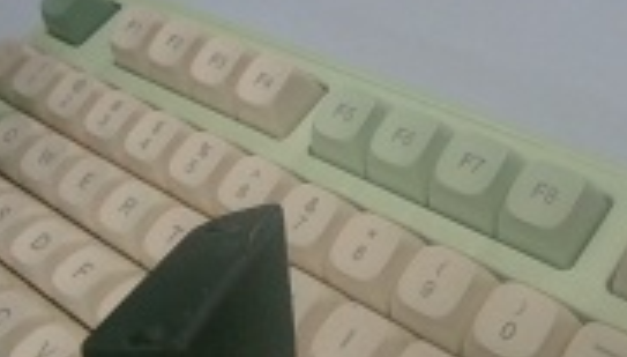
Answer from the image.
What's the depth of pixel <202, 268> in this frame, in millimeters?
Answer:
85 mm
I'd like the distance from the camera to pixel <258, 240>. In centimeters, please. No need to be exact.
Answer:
9 cm
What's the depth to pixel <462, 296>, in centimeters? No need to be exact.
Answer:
14 cm
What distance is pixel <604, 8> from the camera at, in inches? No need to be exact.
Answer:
9 in
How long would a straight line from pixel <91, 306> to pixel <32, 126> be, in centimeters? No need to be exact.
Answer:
7 cm
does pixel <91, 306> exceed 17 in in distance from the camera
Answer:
no
